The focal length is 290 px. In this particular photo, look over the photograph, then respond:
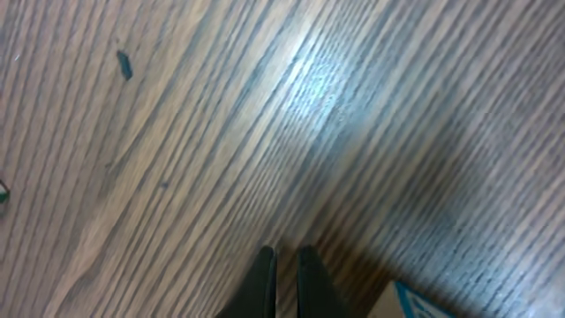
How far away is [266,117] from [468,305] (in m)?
0.10

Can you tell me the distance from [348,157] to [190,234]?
7.1 cm

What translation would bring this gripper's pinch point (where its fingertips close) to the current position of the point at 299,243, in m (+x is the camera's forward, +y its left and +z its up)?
(0.013, -0.007, 0.002)

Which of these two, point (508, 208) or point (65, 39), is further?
point (65, 39)

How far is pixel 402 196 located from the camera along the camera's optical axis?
10.0 cm

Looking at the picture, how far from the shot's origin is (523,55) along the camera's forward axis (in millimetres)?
90

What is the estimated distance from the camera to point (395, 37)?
3.89 inches

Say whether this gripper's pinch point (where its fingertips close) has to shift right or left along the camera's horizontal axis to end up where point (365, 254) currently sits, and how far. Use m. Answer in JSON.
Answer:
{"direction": "right", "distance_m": 0.031}

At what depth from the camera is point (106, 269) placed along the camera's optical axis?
0.13 metres

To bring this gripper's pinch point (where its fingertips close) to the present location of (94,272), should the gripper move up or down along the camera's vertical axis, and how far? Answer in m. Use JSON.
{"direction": "down", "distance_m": 0.018}

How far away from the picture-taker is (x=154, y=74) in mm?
120

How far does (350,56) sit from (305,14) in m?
0.02

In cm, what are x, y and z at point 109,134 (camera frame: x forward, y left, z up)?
(12.6, 7.7, 1.1)

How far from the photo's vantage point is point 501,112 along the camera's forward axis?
0.303 ft

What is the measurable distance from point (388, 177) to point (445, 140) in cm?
2.2

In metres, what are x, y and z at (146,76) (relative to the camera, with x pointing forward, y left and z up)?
(0.121, 0.058, 0.035)

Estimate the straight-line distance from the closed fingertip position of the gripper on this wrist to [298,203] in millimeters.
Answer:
23

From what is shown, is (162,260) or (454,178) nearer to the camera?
(454,178)

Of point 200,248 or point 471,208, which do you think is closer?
point 471,208

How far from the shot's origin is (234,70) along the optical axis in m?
0.11

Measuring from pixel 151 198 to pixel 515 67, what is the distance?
5.60 inches

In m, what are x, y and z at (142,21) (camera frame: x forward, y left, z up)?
(0.121, 0.060, 0.059)

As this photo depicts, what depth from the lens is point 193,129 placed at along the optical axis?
117mm

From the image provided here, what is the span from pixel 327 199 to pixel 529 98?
0.237 feet

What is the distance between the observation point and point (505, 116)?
0.09 m
